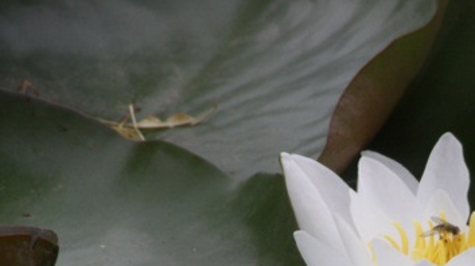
How do pixel <80, 178> and pixel <189, 36> compare, which is closer to the camera? Tell me briefly.
Answer: Looks like pixel <80, 178>.
Which object, the dry brown leaf fragment or pixel <300, 171>, has more distance to the camera? Answer in a sentence.
Answer: The dry brown leaf fragment sits farther back.
how far away is pixel <175, 216> from the camera in this shot
A rough figure will do. Tell me briefly.
Answer: Estimated at 0.55 m.
In three-dimensional space, how far apart are pixel <80, 178> and the dry brown leaf fragment at <155, 122>? A rough figure will do. Tell me briefly.
Answer: Estimated: 0.06 m.
Estimate the distance that separates pixel <189, 36> and pixel <300, 171>. A rough figure will do. Tell me briefly.
Answer: 0.16 m or so.
